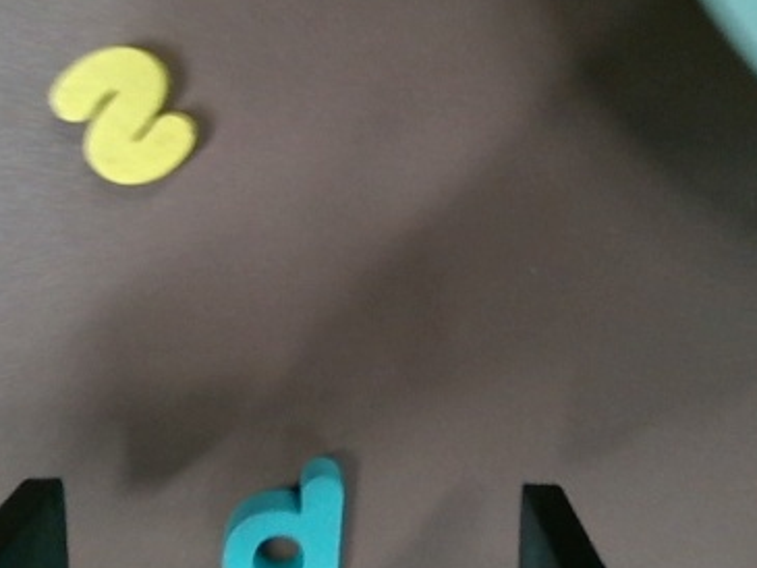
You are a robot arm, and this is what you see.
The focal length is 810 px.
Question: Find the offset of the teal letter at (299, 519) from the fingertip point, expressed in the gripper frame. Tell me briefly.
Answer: 0 millimetres left, 3 millimetres down and 0 millimetres back, gripper frame.

